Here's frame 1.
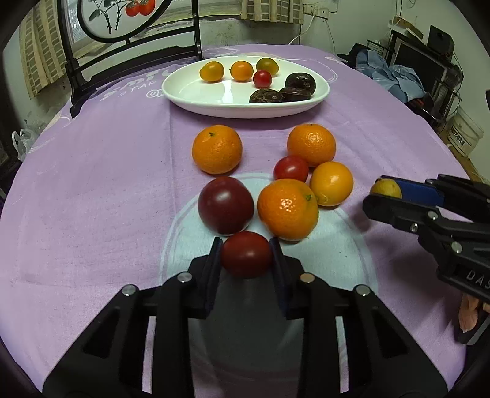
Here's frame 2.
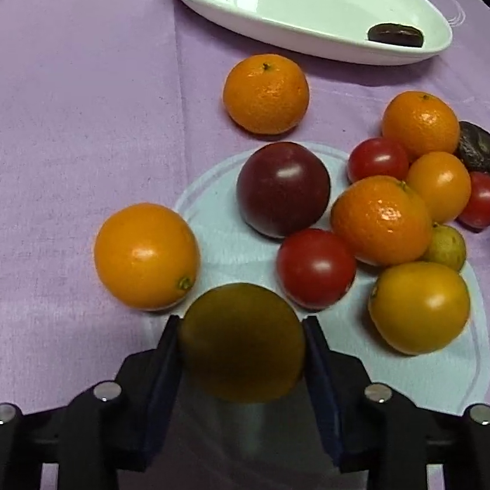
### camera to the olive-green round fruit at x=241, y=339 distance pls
9.6 cm

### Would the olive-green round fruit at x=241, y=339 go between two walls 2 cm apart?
no

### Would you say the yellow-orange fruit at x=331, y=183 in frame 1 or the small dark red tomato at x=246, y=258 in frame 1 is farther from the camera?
the yellow-orange fruit

